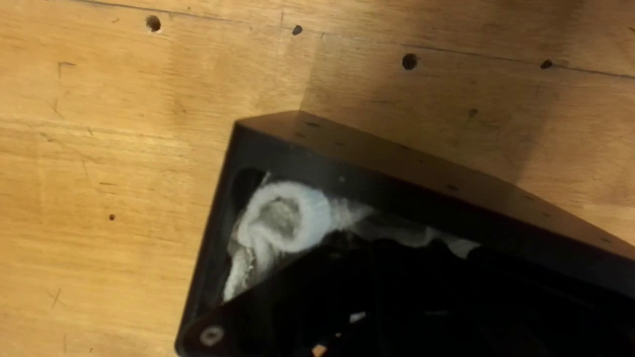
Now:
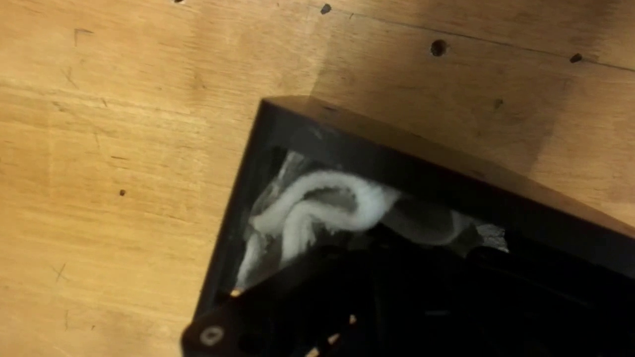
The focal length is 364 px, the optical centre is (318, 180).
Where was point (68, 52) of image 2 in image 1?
[53, 85]
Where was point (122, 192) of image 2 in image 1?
[111, 217]
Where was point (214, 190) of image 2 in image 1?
[200, 211]
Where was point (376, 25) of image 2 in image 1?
[347, 42]
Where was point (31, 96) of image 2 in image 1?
[21, 128]
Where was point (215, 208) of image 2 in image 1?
[202, 228]
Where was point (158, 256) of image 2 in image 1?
[150, 278]
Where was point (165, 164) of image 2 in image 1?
[152, 187]
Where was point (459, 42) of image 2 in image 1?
[429, 55]
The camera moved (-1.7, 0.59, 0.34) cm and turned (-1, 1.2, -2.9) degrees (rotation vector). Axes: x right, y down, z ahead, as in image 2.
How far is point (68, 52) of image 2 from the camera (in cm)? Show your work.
In image 1: (53, 85)
Lens distortion: small
With the camera's turn undone = (53, 85) rotated by (1, -1.2, 2.9) degrees = (45, 63)
Shift in x = 45 - 68 = -23 px
Pixels from centre = 45 - 318 = -273 px
Depth = (focal length * move right - pixels from centre * move ahead) / shift = (364 * (-1.7) - (-273) * 0.34) / (-23) = (-618.8 - (-92.82)) / (-23) = -525.98 / (-23) = 22.9 cm
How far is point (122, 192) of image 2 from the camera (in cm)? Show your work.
In image 1: (111, 217)
Lens distortion: small
With the camera's turn undone = (111, 217) rotated by (1, -1.2, 2.9) degrees = (100, 200)
Shift in x = 100 - 122 = -22 px
Pixels from centre = 100 - 318 = -218 px
Depth = (focal length * move right - pixels from centre * move ahead) / shift = (364 * (-1.7) - (-218) * 0.34) / (-22) = (-618.8 - (-74.12)) / (-22) = -544.68 / (-22) = 24.8 cm
